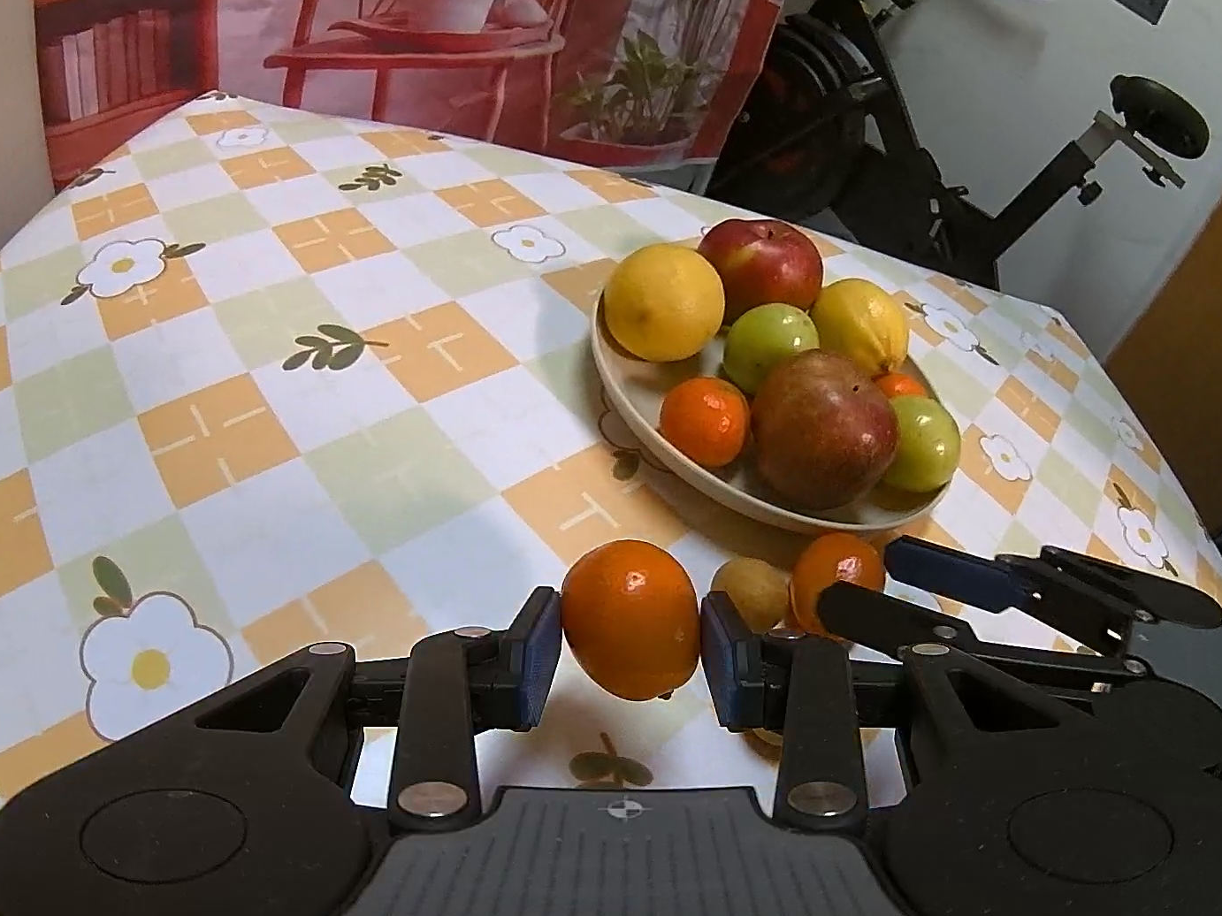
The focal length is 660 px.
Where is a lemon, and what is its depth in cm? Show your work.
Location: (662, 307)
Opposite edges: (604, 302), (723, 302)
Size in pixels = 723 - 604 = 119 px
Real size ≈ 5.5 cm
Distance = focal length × real size / size in pixels = 660 × 5.5 / 119 = 30.5 cm
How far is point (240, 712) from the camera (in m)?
0.075
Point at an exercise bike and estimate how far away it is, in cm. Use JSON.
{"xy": [799, 156], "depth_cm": 128.4}
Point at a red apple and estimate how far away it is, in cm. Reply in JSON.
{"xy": [765, 259], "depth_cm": 32.2}
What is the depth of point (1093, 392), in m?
0.491
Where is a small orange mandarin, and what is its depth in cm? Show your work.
Location: (706, 411)
Opposite edges: (667, 392), (744, 443)
Size in pixels = √((744 - 667)² + (443 - 392)²) = 92 px
Real size ≈ 3.7 cm
Distance = focal length × real size / size in pixels = 660 × 3.7 / 92 = 26.5 cm
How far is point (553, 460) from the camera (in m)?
0.269
